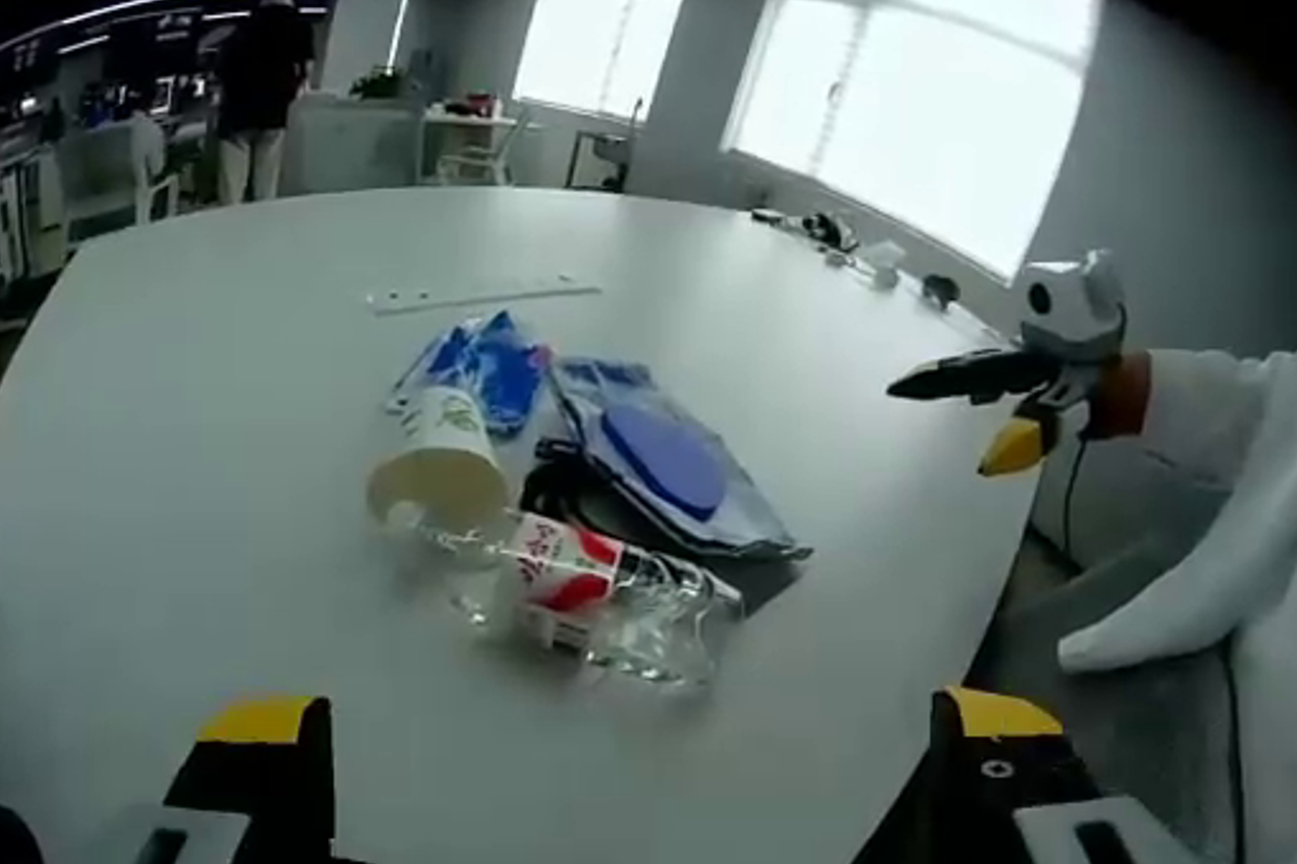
the plastic bottle near (640, 612), width
Answer in cm. Just the number. -> 5.5
Estimate the real-world distance between the plastic bottle near (640, 612) and the paper cup near (447, 470). Answer in cm. Just the number. -> 11.7
